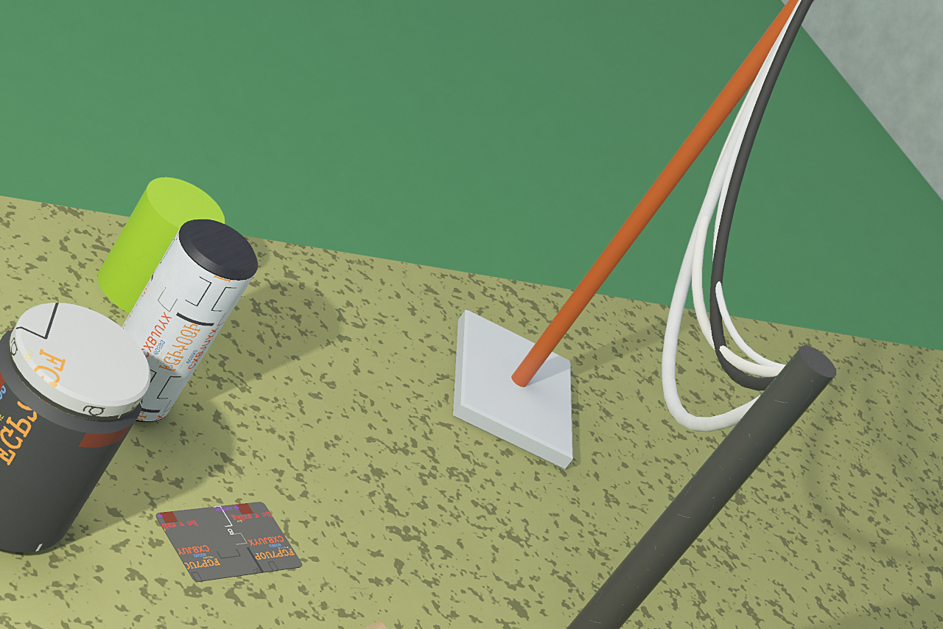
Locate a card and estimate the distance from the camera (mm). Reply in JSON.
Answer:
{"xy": [228, 540], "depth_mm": 1240}

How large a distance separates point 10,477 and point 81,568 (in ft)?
0.29

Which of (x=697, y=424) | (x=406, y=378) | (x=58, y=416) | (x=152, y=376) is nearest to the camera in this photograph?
(x=58, y=416)

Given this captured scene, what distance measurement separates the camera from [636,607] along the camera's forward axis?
3.835 ft

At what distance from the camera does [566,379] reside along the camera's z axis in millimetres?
1565

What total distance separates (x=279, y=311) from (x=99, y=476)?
0.35 meters

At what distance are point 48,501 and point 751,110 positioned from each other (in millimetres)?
531

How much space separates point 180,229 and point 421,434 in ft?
0.94

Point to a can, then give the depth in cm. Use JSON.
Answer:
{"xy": [188, 306], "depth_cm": 122.3}

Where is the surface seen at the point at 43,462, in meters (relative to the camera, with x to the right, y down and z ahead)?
(-0.231, 0.080, 1.090)

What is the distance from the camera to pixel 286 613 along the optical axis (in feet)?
4.00

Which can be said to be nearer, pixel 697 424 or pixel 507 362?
pixel 697 424

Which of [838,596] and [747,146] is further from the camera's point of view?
[838,596]

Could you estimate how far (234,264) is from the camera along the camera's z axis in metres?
1.22

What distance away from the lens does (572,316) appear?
1485 mm

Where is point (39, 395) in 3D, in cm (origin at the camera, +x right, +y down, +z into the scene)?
(-22.9, 4.3, 107.2)

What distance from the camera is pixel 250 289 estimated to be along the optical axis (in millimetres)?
1456

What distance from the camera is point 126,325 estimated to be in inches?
49.44

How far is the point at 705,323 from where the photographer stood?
1.24m
